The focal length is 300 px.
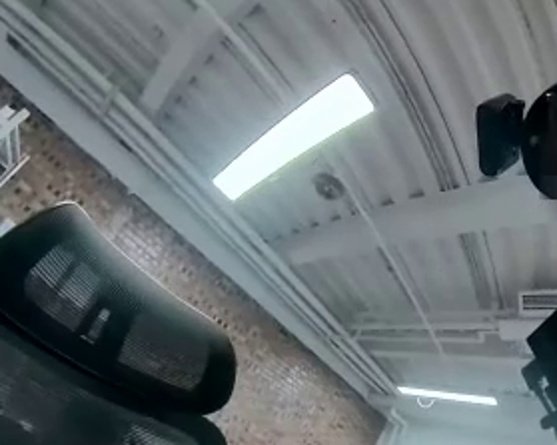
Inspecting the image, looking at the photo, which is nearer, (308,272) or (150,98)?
(150,98)

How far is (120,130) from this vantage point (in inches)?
94.82

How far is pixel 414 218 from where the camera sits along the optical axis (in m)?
1.99

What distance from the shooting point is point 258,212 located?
9.903 ft

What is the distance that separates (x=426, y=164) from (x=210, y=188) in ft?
5.28

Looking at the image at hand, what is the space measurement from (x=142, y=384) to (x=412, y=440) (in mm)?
4507

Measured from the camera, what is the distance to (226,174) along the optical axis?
6.520 ft

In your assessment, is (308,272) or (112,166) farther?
(308,272)

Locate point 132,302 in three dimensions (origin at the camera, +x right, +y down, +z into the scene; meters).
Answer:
(-0.191, 0.093, 0.368)

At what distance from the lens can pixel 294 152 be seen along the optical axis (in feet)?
5.37

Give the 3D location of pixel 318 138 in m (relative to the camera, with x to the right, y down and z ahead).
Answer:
(0.184, -0.405, 1.513)

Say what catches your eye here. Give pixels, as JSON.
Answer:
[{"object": "chair", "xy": [8, 424]}]

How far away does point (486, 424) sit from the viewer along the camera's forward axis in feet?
8.94

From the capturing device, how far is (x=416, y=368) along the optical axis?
3.40 metres

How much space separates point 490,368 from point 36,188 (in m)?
4.70

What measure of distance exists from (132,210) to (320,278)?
1935mm

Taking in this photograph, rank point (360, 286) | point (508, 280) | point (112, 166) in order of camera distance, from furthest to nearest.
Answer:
1. point (360, 286)
2. point (112, 166)
3. point (508, 280)

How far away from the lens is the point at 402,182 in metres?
2.11
